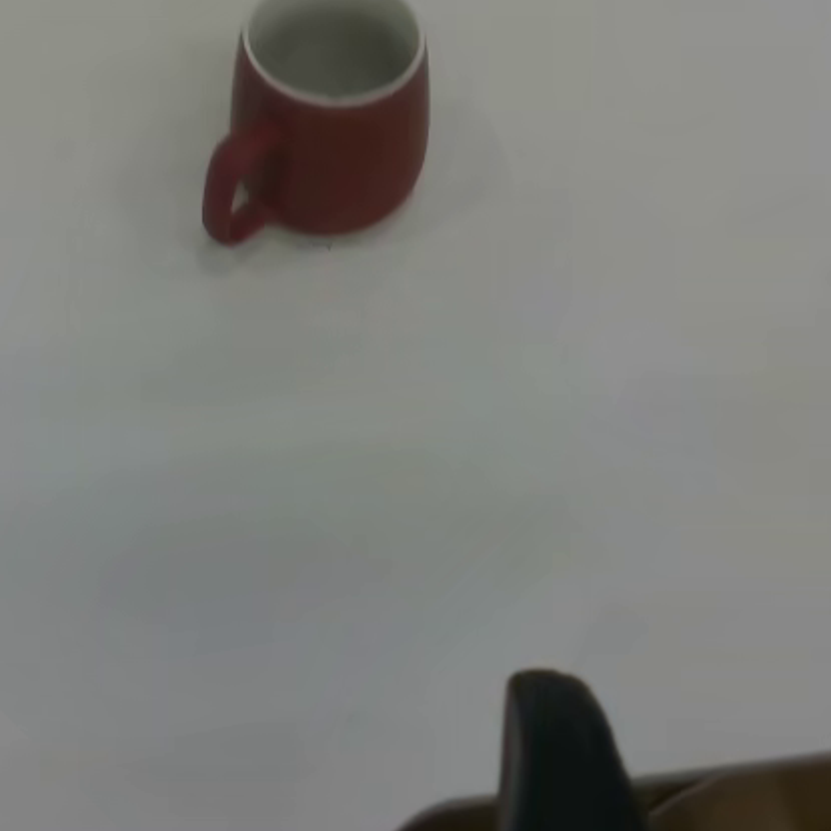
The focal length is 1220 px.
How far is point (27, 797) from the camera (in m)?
0.464
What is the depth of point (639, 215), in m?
0.593
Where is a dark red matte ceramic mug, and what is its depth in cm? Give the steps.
Location: (325, 147)
Endpoints: (233, 113), (427, 113)
Apparent span = 427 - 233 = 194 px
True span ≈ 8.6 cm
Depth = focal length * true span / apparent span = 1220 * 8.6 / 194 = 54.1 cm
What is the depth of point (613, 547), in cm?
51.4
